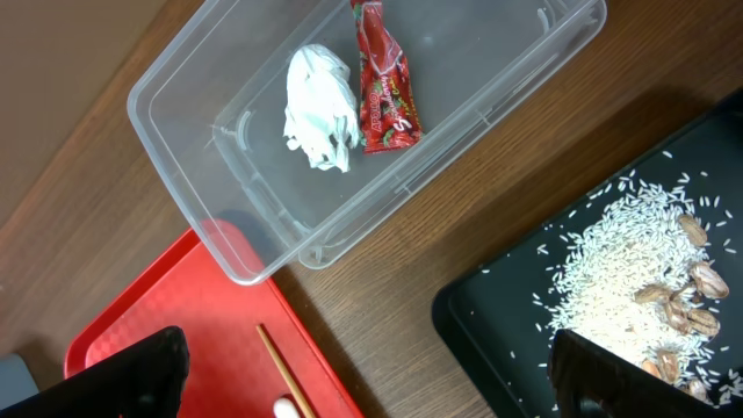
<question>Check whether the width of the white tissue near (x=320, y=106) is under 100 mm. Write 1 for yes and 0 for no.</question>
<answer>1</answer>
